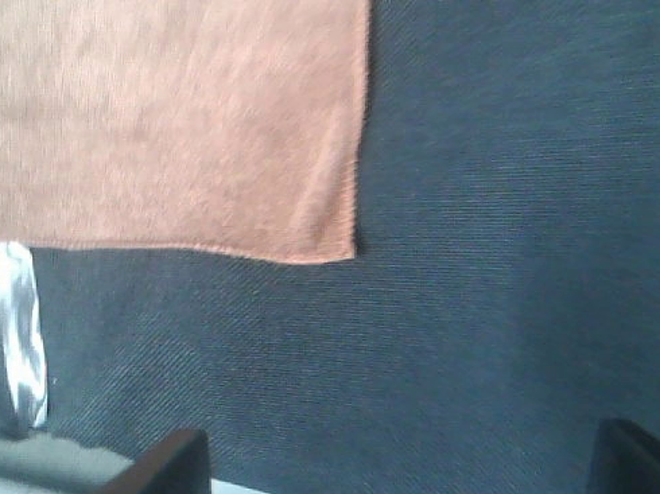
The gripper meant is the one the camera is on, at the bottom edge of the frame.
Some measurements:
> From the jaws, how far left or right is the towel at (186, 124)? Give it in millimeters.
left by 82 millimeters
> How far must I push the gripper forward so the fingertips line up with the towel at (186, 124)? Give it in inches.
approx. 7.4 inches
